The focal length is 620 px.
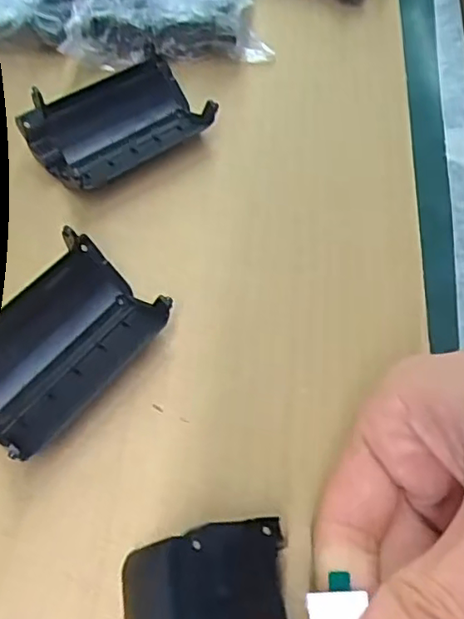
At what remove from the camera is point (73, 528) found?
191 mm

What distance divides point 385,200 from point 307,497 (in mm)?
134

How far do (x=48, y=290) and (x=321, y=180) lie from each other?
127 millimetres

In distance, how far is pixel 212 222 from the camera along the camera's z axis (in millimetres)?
258

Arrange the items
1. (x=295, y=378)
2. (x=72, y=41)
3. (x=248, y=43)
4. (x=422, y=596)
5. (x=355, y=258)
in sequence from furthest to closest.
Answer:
1. (x=248, y=43)
2. (x=72, y=41)
3. (x=355, y=258)
4. (x=295, y=378)
5. (x=422, y=596)

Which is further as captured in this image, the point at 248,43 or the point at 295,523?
the point at 248,43

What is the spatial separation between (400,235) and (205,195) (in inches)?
3.30

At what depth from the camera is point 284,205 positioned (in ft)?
0.87

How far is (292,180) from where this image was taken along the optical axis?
27.0 cm

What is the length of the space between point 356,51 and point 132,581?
0.885 ft

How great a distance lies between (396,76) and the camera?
1.018 ft

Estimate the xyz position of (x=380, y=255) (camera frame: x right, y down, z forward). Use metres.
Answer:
(0.061, -0.022, 0.255)

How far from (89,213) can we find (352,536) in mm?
158

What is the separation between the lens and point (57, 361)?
0.22 meters

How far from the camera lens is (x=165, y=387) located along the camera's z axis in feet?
0.71

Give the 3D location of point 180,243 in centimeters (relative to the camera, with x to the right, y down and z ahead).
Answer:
(-2.1, -2.7, 25.2)

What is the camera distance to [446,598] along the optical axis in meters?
0.14

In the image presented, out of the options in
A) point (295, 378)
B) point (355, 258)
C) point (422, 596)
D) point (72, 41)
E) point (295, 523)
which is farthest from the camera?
point (72, 41)

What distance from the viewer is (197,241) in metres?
0.25

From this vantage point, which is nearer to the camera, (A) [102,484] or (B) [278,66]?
(A) [102,484]

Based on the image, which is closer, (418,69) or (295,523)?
(295,523)

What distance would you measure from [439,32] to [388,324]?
18.3cm

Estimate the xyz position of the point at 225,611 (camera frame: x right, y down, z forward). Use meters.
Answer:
(-0.002, 0.078, 0.162)
